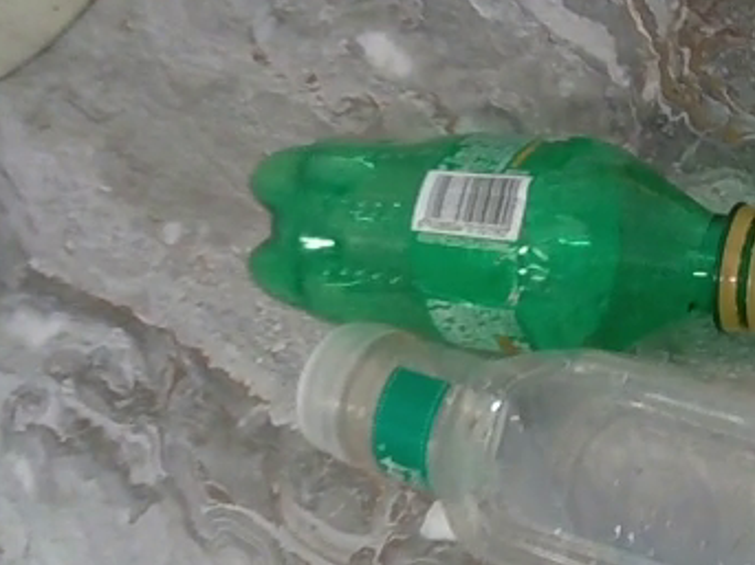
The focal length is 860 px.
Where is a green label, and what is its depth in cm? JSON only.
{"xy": [410, 399], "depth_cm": 22.2}
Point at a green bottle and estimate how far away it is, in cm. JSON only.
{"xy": [509, 245], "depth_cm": 20.8}
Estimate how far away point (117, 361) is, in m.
0.344
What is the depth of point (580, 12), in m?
0.293
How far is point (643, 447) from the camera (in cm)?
19.1
